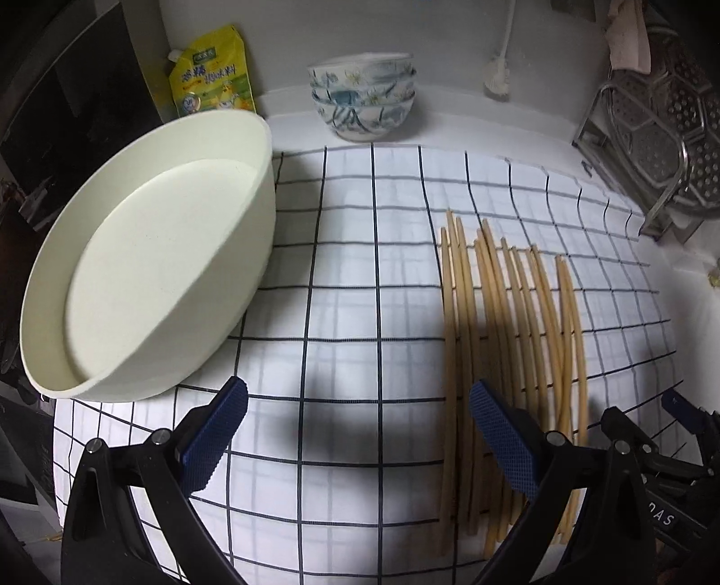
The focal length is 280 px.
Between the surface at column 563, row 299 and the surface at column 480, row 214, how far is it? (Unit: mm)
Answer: 105 mm
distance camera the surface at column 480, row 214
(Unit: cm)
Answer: 22.5 cm
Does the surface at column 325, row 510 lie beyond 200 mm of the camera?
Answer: No
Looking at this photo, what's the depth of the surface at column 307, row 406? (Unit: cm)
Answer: 15.6 cm
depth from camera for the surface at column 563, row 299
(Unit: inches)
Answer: 7.2 in
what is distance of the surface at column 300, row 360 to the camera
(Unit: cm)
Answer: 16.9 cm
